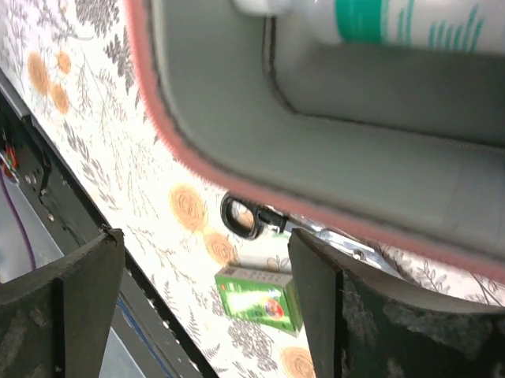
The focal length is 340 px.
Drag the white bottle at pixel (482, 27) horizontally toward the nearest side edge of the frame. Which of its sides is at the front, left or right? -> right
If the white bottle at pixel (482, 27) gets towed away from the middle of the image, which side goes first, right or left? -> right
